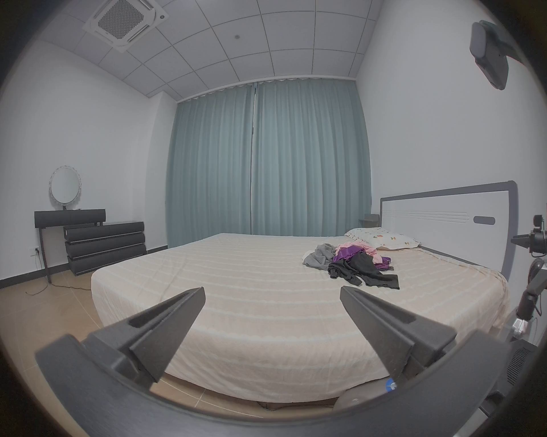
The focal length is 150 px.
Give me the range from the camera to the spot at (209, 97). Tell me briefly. 2.09 m from the camera.
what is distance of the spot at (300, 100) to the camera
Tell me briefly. Its depth is about 1.87 m.
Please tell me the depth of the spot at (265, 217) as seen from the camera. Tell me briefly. Roughly 2.05 m from the viewpoint.
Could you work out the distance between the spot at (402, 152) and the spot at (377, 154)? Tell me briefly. roughly 0.53 m
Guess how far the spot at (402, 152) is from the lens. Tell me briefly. Maybe 1.06 m.
